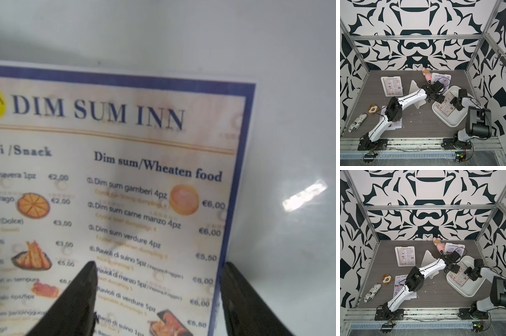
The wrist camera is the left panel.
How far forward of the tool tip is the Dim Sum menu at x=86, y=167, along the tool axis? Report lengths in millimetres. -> Roughly 21 millimetres.
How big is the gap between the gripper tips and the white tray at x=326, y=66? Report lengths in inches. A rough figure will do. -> My estimate: 4 inches.
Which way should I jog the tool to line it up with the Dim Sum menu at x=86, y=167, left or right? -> Hmm, left.
